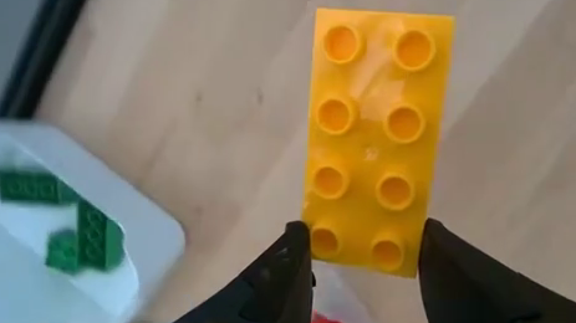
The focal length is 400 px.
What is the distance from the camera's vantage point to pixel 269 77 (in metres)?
0.334

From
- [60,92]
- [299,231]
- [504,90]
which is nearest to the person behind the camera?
[299,231]

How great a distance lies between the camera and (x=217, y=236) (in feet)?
1.224

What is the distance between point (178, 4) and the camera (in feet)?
1.133

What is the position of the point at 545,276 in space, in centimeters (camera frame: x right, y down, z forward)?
(20.4, 9.2, 29.7)

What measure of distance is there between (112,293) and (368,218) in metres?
0.381

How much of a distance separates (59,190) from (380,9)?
1.058 feet

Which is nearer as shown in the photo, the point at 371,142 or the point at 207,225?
the point at 371,142

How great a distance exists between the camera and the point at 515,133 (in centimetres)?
28.6

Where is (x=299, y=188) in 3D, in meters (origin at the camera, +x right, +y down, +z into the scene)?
(0.010, 0.023, 0.343)

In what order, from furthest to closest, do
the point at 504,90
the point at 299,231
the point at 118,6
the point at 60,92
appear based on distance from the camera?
the point at 60,92
the point at 118,6
the point at 504,90
the point at 299,231

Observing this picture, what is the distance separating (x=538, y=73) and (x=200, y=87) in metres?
0.266

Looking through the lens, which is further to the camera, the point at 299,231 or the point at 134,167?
the point at 134,167

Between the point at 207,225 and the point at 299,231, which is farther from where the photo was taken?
the point at 207,225

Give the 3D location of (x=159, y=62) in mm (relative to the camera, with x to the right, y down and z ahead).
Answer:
(-109, -85, 359)

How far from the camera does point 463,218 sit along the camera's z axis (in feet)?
1.011

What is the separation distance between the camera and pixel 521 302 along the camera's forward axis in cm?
5.7

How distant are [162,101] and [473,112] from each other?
0.259 meters

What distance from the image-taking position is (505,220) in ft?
0.980

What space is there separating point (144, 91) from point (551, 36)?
328 mm

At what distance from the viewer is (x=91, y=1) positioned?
368 millimetres

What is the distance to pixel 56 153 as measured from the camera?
0.375 m

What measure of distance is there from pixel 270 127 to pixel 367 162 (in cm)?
24.9
